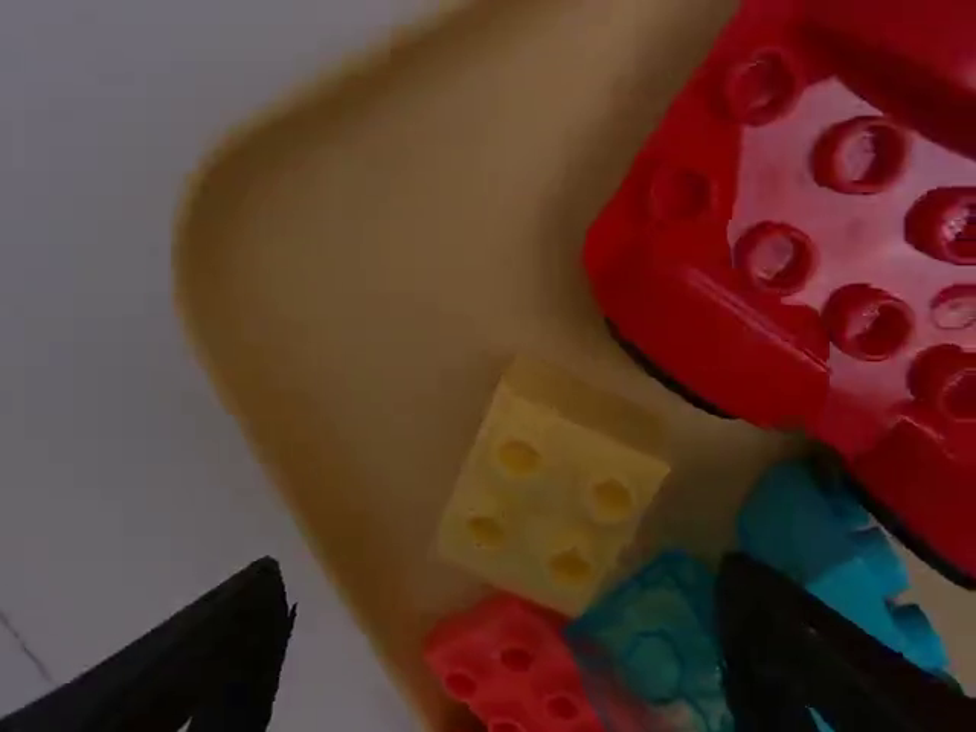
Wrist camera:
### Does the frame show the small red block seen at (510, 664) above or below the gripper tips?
below

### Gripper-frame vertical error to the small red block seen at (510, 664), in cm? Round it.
4 cm down

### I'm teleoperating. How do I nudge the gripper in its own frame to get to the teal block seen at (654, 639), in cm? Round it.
3 cm to the right / 3 cm down / 2 cm forward

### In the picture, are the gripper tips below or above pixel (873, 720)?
above

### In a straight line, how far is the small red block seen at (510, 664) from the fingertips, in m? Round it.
roughly 0.05 m

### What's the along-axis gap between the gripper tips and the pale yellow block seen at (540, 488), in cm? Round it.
roughly 2 cm

